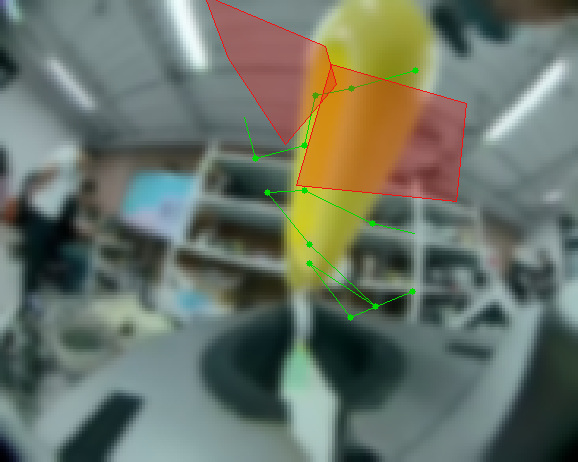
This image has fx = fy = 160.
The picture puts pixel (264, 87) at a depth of 1.51 metres.
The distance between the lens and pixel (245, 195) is 1.24 metres.
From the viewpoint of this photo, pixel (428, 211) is 1.41 metres away.
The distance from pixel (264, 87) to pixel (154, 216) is 1.97 metres.
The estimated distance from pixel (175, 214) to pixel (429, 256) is 3.04 metres.
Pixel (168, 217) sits 1.44 metres from the camera.
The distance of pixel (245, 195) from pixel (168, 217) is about 0.94 metres.
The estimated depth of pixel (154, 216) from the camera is 1.44 metres.
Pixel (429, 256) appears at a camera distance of 1.66 metres.
